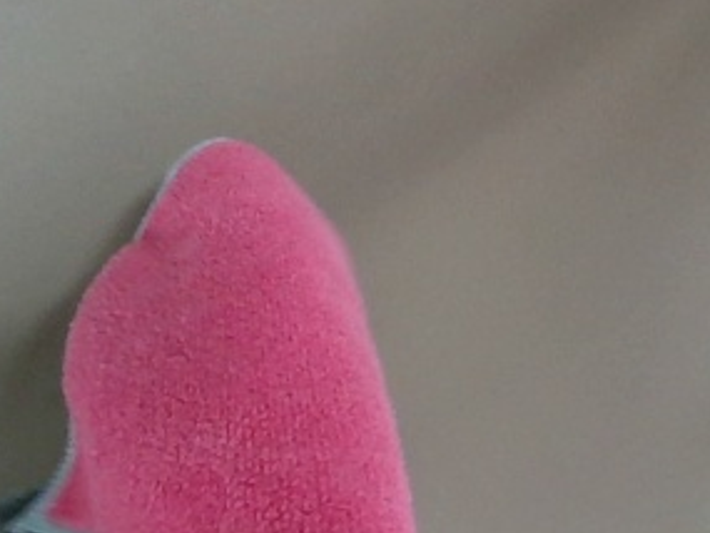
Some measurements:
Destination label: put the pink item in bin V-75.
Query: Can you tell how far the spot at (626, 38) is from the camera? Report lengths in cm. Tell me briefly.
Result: Around 61.2cm.
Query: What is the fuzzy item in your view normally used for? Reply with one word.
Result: Cleaning
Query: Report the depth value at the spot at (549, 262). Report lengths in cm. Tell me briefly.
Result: Estimated at 59.9cm.
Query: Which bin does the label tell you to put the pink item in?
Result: The pink item should go in bin V-75.
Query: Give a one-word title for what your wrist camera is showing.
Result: Cloth
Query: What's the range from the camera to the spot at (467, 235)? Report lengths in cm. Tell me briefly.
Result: 57.1cm or so.
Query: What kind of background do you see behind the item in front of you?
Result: It is a plain, smooth, greyish-beige surface with soft shadows.
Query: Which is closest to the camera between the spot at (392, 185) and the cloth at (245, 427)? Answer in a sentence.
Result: The cloth at (245, 427) is in front.
